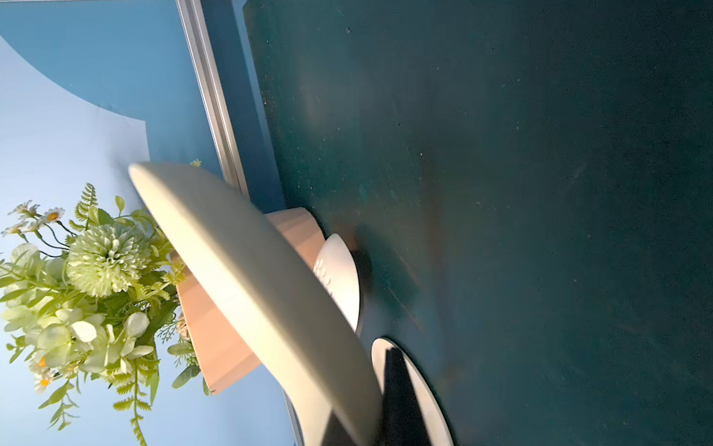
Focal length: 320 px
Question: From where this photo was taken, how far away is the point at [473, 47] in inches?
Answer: 6.2in

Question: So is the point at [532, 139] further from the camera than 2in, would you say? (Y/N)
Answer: Y

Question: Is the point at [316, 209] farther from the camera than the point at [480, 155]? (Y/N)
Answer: Y

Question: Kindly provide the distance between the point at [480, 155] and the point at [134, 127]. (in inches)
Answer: 21.1in

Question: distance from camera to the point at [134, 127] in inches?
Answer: 19.6in

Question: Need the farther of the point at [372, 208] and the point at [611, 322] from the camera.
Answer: The point at [372, 208]

